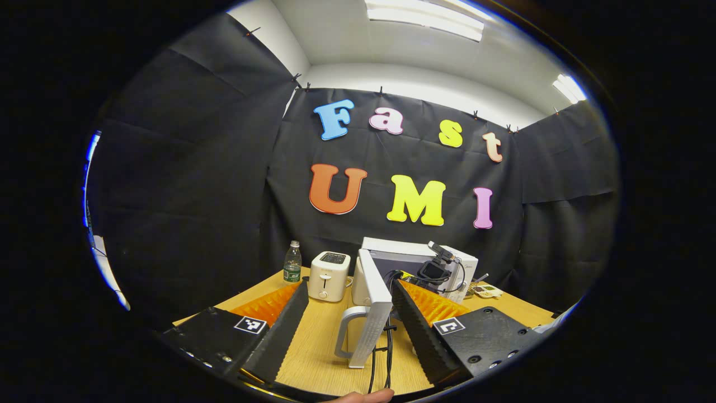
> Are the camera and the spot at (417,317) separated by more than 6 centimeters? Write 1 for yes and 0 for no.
1
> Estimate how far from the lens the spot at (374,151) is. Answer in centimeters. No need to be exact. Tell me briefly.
The depth is 97 centimeters.
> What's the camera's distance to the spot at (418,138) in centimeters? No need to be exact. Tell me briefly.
I'd say 98 centimeters.
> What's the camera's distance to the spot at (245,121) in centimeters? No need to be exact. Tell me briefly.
It's about 65 centimeters away.
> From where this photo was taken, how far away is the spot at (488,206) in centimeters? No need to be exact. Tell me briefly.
It's 88 centimeters away.
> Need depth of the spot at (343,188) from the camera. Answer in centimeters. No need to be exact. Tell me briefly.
Around 93 centimeters.
